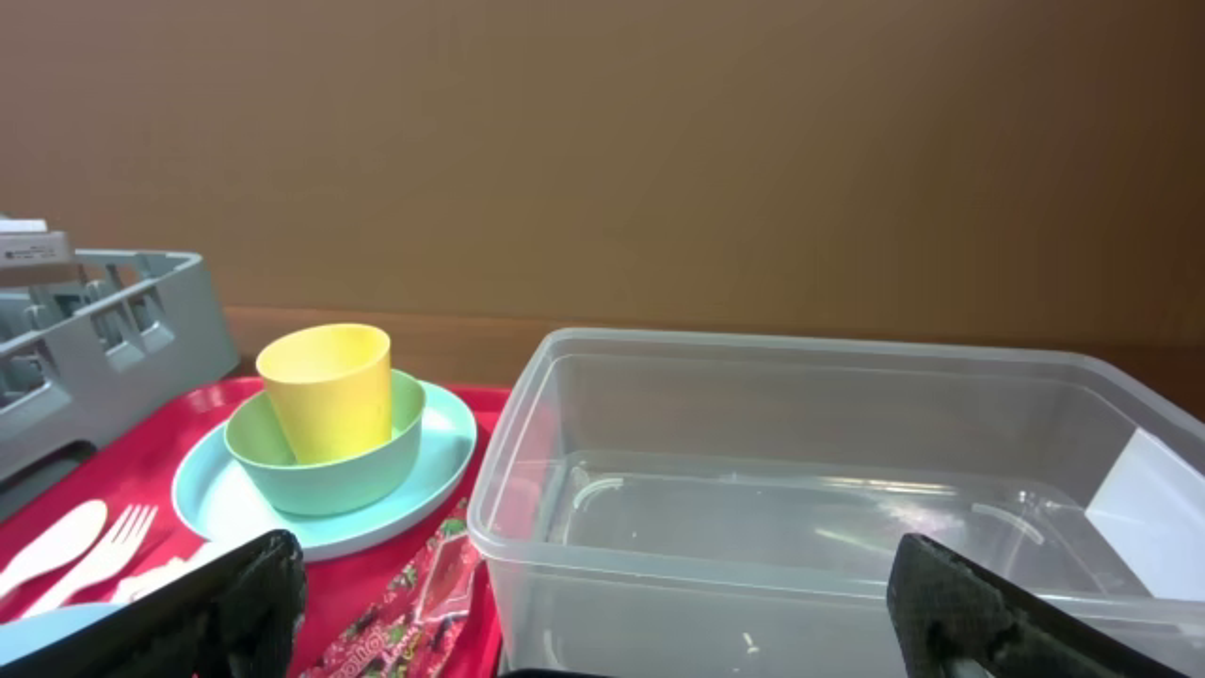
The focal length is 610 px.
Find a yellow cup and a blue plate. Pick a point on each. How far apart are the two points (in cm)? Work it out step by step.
Yellow cup: pixel (349, 398), depth ≈ 34.3 cm
Blue plate: pixel (219, 505), depth ≈ 36.5 cm
Difference in the image plane ≈ 11.1 cm
Depth difference = 36.5 − 34.3 = 2.2 cm
Straight-line distance = √(difference in the image plane² + depth difference²) = √(11.1² + 2.2²) = 11.3 cm
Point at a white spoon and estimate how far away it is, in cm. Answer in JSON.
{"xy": [61, 545], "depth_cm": 33.2}
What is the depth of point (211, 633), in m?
0.073
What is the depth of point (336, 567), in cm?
31.7
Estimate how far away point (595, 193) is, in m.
0.570
